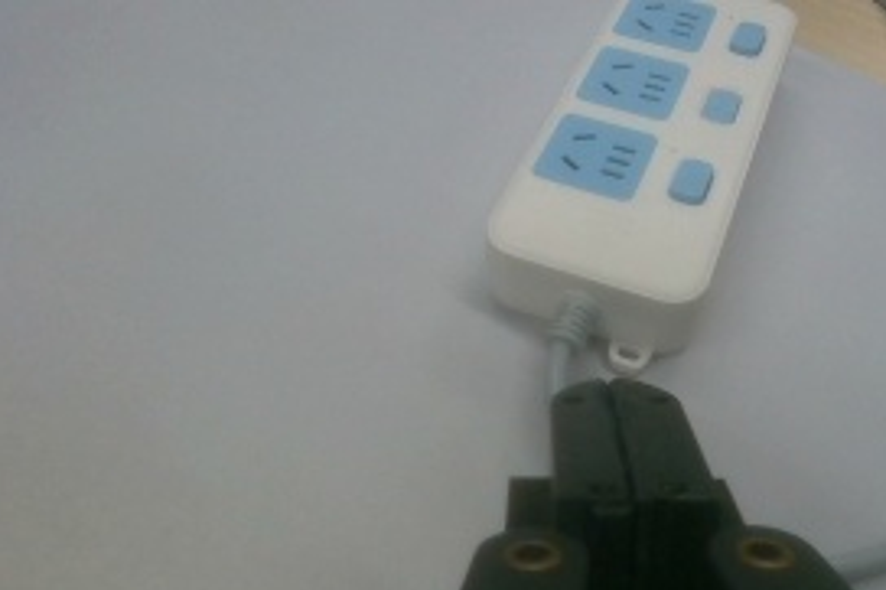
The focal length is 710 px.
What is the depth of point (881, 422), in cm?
22.0
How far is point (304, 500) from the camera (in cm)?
20.2
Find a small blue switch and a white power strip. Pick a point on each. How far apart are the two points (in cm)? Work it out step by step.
Small blue switch: at (692, 177), depth ≈ 22.9 cm
White power strip: at (620, 197), depth ≈ 22.6 cm
Difference in the image plane ≈ 2.5 cm
Depth difference = 22.9 - 22.6 = 0.3 cm
Distance = sqrt(difference in the image plane^2 + depth difference^2) = sqrt(2.5^2 + 0.3^2) = 2.5 cm
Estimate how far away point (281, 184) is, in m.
0.266
